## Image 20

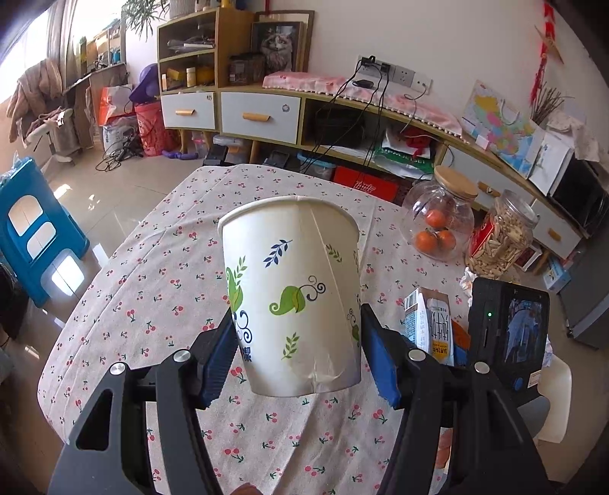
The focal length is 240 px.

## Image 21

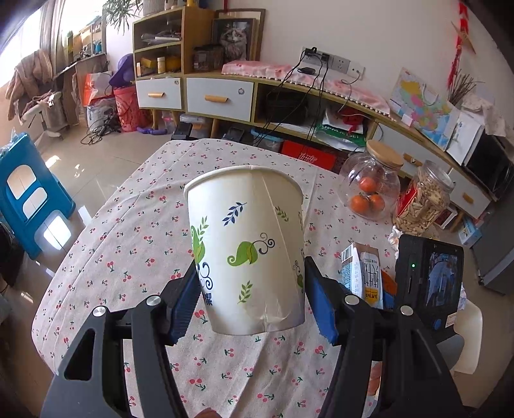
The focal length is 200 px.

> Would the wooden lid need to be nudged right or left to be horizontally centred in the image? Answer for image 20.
Left
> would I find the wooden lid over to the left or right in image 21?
Right
